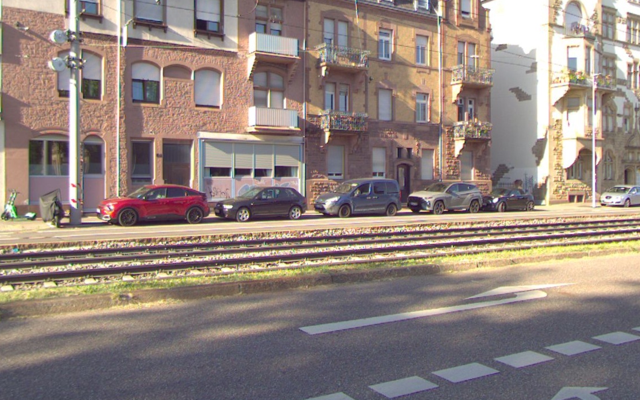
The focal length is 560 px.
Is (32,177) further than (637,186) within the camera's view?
No

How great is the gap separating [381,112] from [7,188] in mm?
20443

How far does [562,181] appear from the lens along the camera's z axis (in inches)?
1681

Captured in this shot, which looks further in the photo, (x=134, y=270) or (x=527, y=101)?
(x=527, y=101)

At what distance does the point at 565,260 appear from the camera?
10104mm

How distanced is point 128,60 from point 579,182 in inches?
1356

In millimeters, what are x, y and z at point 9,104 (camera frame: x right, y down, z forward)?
(-12801, -3799, 22440)

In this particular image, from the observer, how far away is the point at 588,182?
1752 inches

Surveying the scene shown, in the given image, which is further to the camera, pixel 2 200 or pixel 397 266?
pixel 2 200

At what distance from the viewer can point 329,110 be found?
30245mm

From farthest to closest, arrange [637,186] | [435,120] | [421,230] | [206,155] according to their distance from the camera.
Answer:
[637,186] > [435,120] > [206,155] > [421,230]

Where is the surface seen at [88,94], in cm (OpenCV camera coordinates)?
(-1021, -446, 2417)

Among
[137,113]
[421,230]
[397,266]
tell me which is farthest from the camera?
[137,113]

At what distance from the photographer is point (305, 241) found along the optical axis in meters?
14.1

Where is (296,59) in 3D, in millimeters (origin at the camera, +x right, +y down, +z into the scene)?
(-1304, -7282, 30043)

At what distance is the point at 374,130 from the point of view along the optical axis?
1306 inches

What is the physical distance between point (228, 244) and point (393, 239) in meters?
4.25

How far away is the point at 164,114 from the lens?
26046 millimetres

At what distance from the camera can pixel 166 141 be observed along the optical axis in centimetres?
2651

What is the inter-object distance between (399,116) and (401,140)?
1.39m

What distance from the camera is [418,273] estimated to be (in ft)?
28.1

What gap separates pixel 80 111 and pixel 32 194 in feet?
13.0

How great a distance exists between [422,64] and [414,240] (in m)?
23.2
